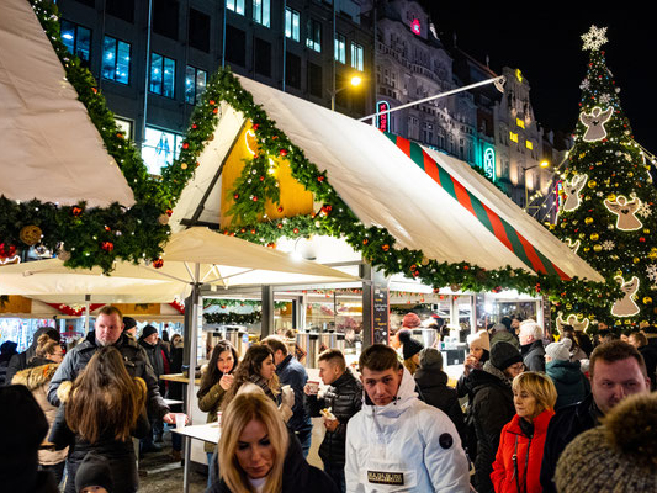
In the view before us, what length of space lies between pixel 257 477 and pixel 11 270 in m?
6.22

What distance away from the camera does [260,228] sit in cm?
992

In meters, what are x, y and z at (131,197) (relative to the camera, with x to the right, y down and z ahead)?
(-2.21, -0.55, 6.35)

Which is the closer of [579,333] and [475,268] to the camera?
[475,268]

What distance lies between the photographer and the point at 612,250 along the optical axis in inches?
613

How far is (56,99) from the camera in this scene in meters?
6.76

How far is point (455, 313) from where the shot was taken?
39.5ft

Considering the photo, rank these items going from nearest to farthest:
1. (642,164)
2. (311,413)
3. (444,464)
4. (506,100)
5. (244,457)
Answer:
1. (244,457)
2. (444,464)
3. (311,413)
4. (642,164)
5. (506,100)

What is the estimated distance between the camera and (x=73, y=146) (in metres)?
6.49

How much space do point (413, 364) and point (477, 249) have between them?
2.88 m

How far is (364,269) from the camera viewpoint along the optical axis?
26.7ft

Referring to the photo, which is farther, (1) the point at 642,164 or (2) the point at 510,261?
(1) the point at 642,164

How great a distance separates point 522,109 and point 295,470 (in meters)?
59.9

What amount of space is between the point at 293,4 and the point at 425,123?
1599 centimetres

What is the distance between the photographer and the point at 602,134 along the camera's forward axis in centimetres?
1651

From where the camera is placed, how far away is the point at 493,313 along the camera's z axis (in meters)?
13.5

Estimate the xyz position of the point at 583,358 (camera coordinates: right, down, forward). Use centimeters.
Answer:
(422, 184, 939)

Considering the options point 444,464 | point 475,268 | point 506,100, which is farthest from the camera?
point 506,100

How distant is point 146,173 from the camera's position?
676 cm

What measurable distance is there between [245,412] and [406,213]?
594 cm

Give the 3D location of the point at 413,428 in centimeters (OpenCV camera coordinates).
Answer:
(50, 107, 333)

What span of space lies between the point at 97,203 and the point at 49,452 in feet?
8.20

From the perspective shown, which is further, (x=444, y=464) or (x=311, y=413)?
(x=311, y=413)
